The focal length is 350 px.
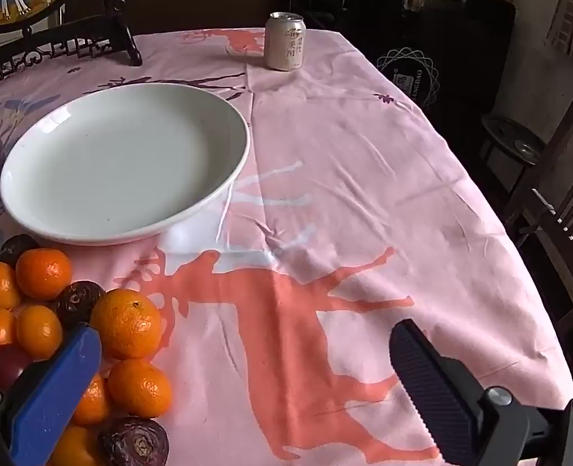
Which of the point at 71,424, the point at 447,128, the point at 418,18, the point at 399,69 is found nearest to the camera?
the point at 71,424

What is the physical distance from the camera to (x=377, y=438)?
0.591 ft

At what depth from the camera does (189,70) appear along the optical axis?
19.34 inches

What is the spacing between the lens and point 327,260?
0.269 metres

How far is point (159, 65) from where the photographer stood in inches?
19.91

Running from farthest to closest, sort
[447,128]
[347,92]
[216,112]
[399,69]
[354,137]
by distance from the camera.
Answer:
[447,128] > [399,69] > [347,92] > [354,137] > [216,112]

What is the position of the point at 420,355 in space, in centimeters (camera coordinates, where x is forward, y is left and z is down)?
(8.9, -3.9, 3.4)

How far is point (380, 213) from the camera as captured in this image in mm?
310

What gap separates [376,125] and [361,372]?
12.10 inches

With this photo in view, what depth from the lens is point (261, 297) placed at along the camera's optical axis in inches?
9.56

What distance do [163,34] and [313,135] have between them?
491mm

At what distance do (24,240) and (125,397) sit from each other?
0.169 m

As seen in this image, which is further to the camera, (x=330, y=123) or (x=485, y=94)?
(x=485, y=94)

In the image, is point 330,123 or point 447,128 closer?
point 330,123

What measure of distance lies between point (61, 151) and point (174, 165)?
14.0cm

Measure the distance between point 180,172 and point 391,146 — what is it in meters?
0.237

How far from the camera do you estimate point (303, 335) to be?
0.226m

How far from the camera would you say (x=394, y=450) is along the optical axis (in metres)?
0.174

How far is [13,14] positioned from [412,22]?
4.048 ft

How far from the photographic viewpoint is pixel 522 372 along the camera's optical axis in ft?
0.670

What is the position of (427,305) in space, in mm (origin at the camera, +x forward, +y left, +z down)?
(246, -109, 55)

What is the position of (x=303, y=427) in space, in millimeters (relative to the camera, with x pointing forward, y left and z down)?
(185, -13, 116)

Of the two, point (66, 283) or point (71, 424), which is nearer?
point (71, 424)
